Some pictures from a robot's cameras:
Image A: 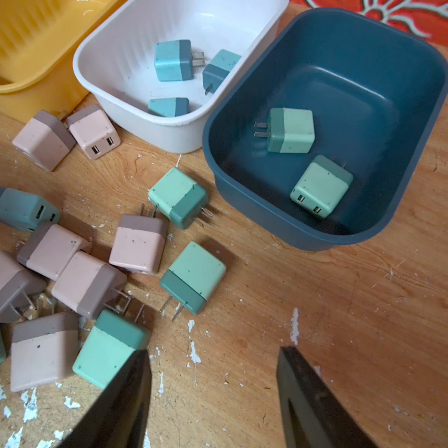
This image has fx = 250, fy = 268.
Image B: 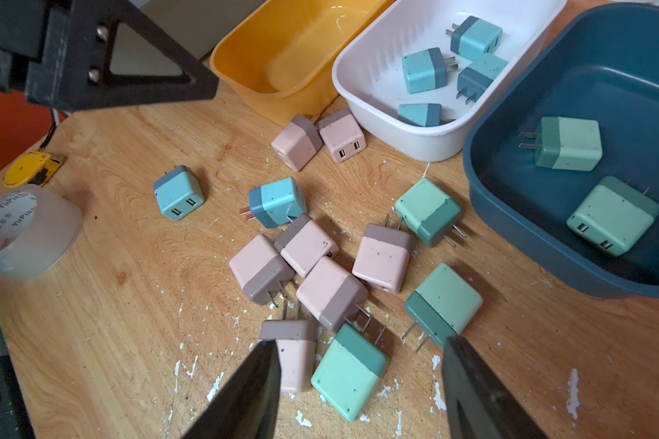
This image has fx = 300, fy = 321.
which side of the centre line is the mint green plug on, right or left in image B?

right

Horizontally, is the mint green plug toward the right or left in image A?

right

